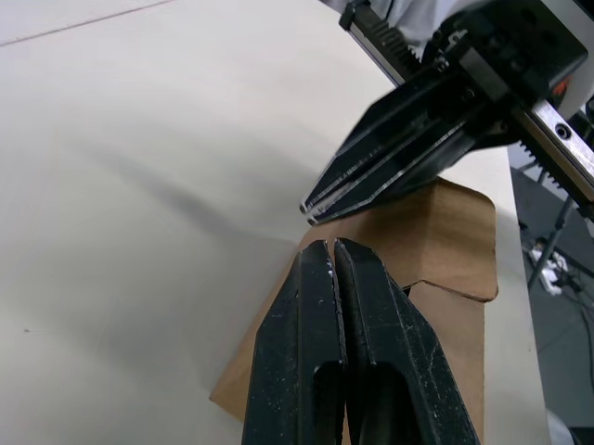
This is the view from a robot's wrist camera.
How far away does the spot at (492,104) sit from the point where this was shot?
[a] 121 millimetres
[b] 86 millimetres

[a]

In the actual world, the spot at (199,358) is how far from the spot at (331,276)?
[a] 17 millimetres
[b] 93 millimetres
[c] 30 millimetres
[d] 52 millimetres

[b]

Can you tell how far the spot at (118,369) is from the camera?
[a] 241 millimetres
[b] 69 millimetres
[c] 129 millimetres
[d] 37 millimetres

[c]

